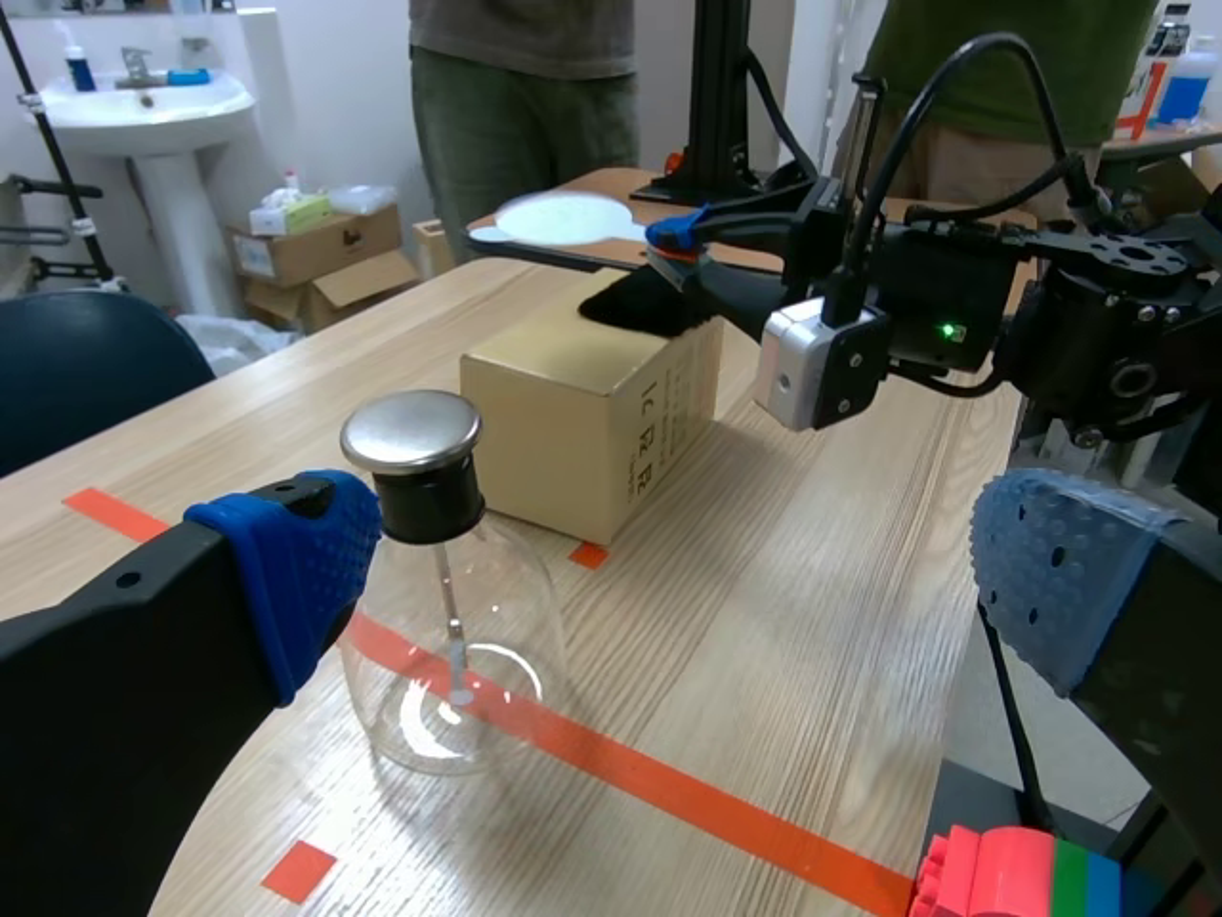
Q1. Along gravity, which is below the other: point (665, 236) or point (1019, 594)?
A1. It's point (665, 236).

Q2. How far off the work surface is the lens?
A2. The camera is at 0.288 m.

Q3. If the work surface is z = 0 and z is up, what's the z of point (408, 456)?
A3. It's 0.150 m up.

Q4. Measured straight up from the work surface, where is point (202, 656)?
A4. Its height is 0.226 m.

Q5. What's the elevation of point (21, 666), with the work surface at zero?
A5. Its height is 0.241 m.

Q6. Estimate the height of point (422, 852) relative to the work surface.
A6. It's 0.000 m up.

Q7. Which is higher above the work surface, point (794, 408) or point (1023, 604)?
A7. Point (1023, 604) is higher.

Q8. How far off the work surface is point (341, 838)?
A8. It's 0.000 m up.

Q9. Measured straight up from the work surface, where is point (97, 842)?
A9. Its height is 0.221 m.

